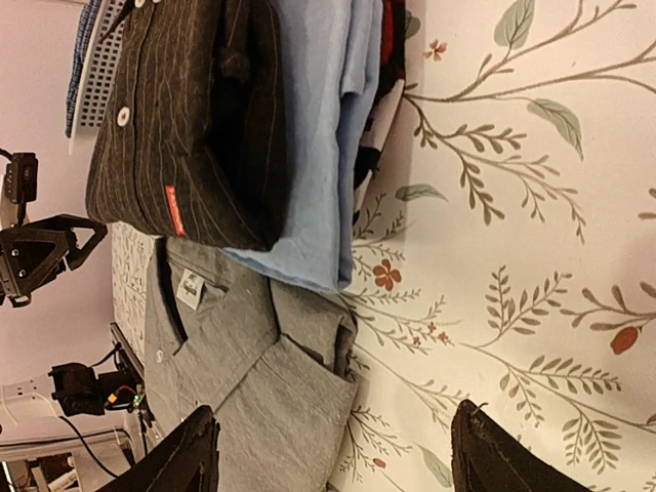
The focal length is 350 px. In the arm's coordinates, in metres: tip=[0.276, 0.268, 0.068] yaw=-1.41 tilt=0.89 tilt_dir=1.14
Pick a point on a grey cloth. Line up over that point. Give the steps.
Grey cloth: at (262, 354)
Spot straight below the gripper: (437, 368)
Offset right in the picture ~ -0.094 m
Offset up in the picture ~ -0.008 m, ignoring height (the point only appears above the landing spot because of the viewpoint)
Picture right, in the arm's axes = (cos(yaw), sin(yaw)) = (cos(-1.41), sin(-1.41)) = (0.160, -0.987)
Picture up, in the arm's axes = (-sin(yaw), cos(yaw)) = (0.987, 0.160)
Move = offset right * picture right + offset up * picture up = -0.094 * (0.160, -0.987) + (-0.008) * (0.987, 0.160) = (-0.023, 0.091) m
Goal = tip + move = (0.276, 0.268) + (-0.023, 0.091) = (0.253, 0.359) m
Distance to move = sqrt((-0.023)**2 + 0.091**2) = 0.094 m
Lined up before moving (within 0.02 m)? 0.094 >= 0.02, so no
